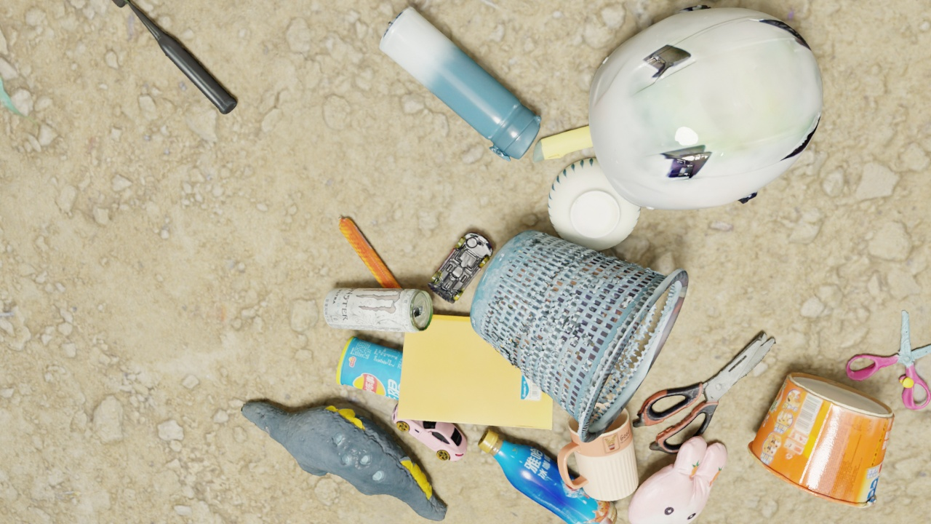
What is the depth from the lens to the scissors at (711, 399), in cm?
89.7
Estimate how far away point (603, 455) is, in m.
0.866
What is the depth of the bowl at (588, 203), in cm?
82.7
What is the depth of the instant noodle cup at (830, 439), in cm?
82.2
